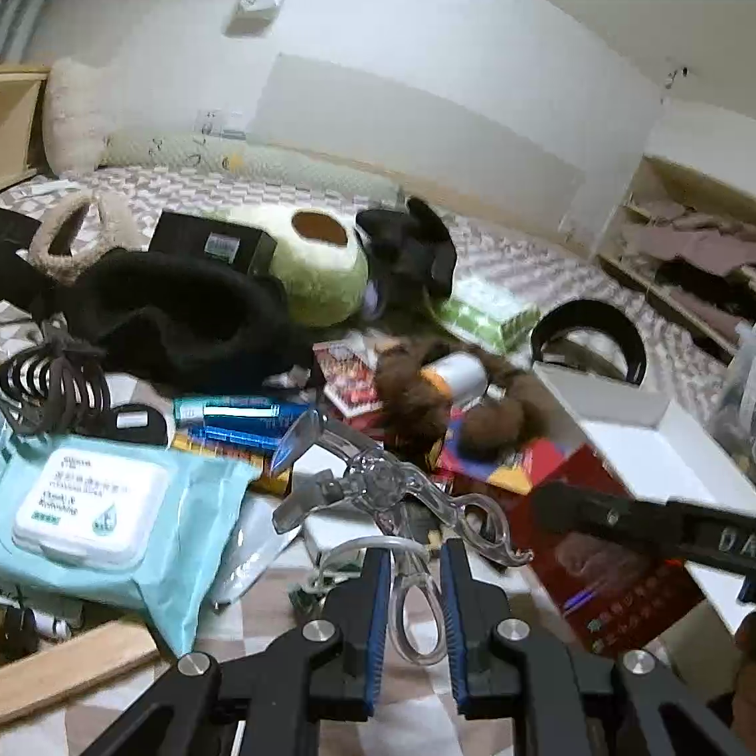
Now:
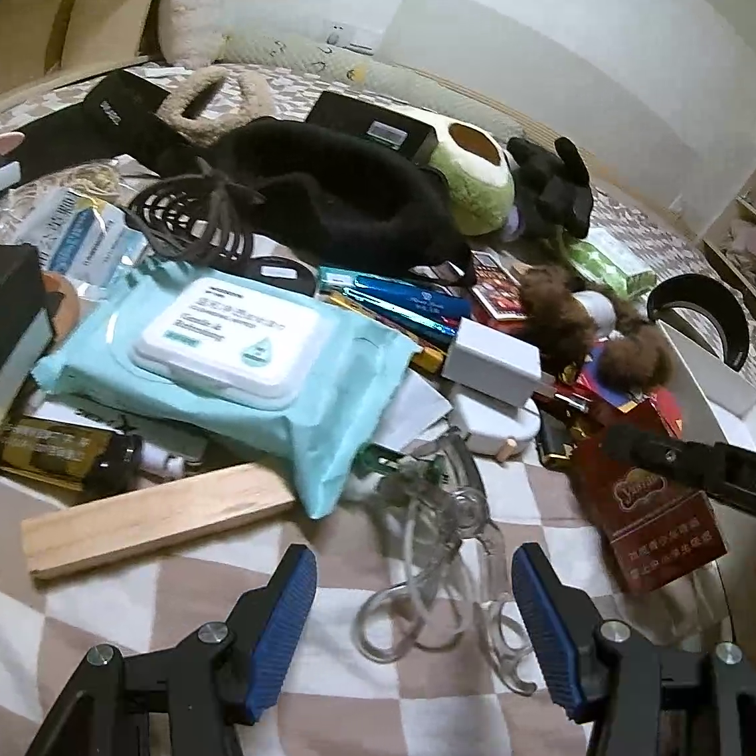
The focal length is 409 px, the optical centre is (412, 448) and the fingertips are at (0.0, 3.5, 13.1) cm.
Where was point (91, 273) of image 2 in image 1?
out of view
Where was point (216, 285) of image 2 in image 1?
[69, 455]
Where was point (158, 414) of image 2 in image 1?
[39, 588]
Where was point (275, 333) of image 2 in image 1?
[119, 497]
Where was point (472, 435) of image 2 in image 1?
[323, 554]
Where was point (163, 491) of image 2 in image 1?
[57, 652]
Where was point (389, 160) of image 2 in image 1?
[224, 277]
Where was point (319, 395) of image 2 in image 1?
[162, 550]
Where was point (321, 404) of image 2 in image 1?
[165, 558]
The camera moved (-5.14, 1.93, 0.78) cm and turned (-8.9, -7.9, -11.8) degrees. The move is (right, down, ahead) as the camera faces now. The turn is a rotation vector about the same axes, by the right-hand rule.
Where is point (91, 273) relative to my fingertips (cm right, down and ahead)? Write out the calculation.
In image 1: out of view, so can't triangulate
Depth ≈ 16.0 cm
Right of the camera ≈ -18.0 cm
Down from the camera ≈ -9.8 cm
Offset = (right, down, depth) − fingertips = (-18.0, -9.8, 16.0) − (0.0, 3.5, 13.1) = (-18.0, -13.3, 2.9) cm
Between the fingers? no
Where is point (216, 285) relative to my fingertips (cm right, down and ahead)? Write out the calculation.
In image 1: (69, 455)
Lens distortion: too large to triangulate
Depth ≈ 15.4 cm
Right of the camera ≈ -8.6 cm
Down from the camera ≈ -7.2 cm
Offset = (right, down, depth) − fingertips = (-8.6, -7.2, 15.4) − (0.0, 3.5, 13.1) = (-8.6, -10.7, 2.3) cm
Between the fingers? no
